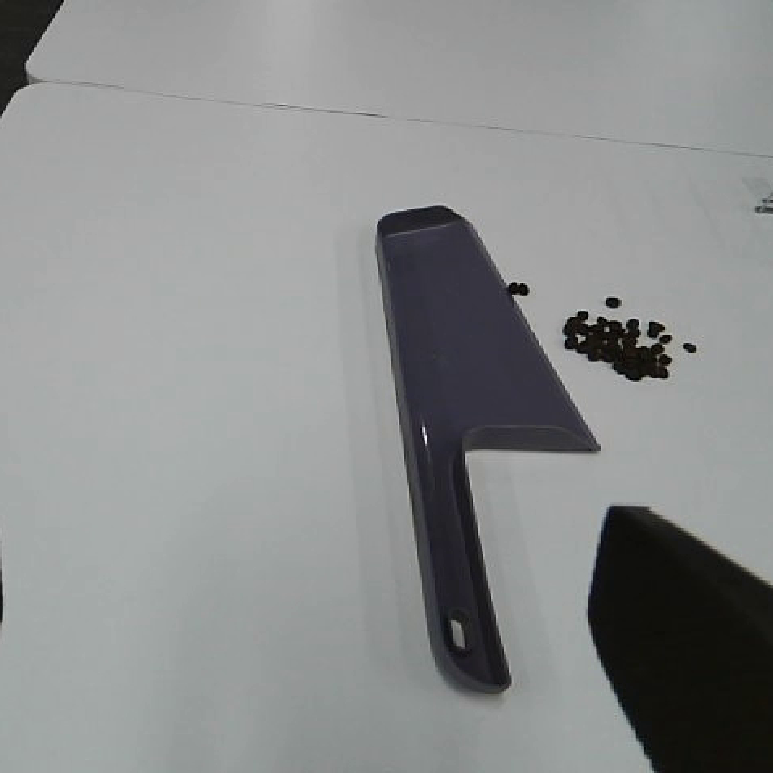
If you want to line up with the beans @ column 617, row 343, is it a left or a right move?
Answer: It's right for the beans @ column 617, row 343.
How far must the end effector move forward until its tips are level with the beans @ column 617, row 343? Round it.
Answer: 0.35 meters forward.
